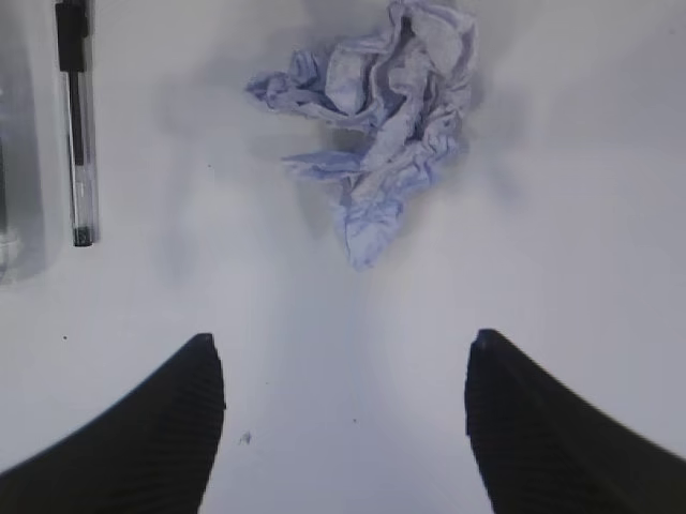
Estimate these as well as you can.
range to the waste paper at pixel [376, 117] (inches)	8.2
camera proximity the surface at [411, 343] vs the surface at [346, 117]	surface at [346, 117]
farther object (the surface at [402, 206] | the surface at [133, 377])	surface at [133, 377]
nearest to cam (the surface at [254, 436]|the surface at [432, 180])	surface at [432, 180]
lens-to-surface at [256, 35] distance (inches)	9.4
